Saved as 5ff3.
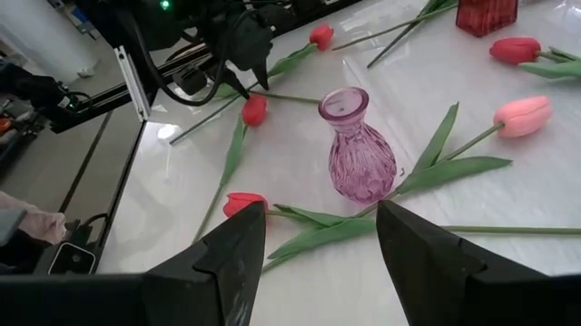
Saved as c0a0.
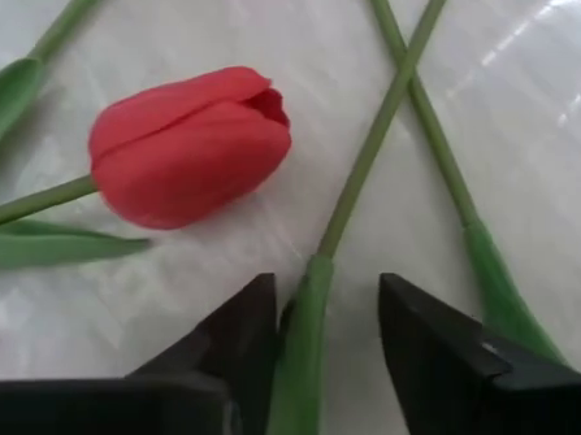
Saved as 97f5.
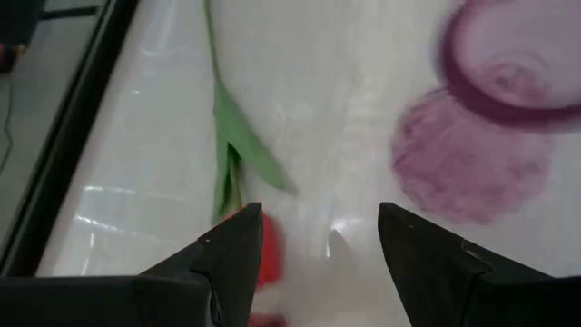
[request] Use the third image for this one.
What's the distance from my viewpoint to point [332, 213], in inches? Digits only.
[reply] 6.8
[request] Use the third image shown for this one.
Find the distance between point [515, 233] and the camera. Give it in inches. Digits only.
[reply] 5.6
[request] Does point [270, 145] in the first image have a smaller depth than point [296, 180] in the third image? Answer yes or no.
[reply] No
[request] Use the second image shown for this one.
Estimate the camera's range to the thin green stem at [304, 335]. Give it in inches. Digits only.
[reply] 4.0
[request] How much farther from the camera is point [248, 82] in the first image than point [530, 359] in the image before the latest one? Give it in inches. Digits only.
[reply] 18.1
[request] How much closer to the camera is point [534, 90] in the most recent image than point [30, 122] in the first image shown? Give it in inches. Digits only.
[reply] 118.9
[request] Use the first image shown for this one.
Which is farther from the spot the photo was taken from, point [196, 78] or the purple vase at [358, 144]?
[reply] point [196, 78]
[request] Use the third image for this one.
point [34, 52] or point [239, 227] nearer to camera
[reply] point [239, 227]
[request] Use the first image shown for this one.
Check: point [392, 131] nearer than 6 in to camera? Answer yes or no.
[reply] No
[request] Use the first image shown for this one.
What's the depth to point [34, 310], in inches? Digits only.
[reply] 1.4
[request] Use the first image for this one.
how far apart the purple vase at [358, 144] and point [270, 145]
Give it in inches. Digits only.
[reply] 7.0
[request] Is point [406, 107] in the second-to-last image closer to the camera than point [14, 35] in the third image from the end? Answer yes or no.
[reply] Yes
